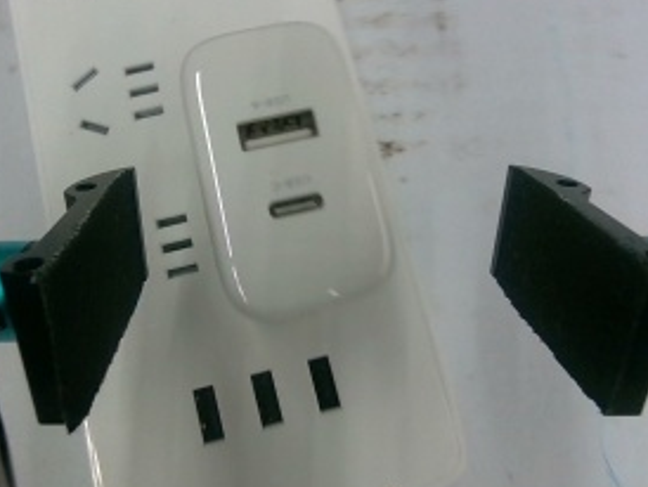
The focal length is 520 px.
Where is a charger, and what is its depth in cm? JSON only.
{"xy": [287, 164], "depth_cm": 12.9}
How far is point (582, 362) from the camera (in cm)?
8.4
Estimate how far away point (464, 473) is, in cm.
14.4
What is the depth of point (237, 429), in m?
0.12
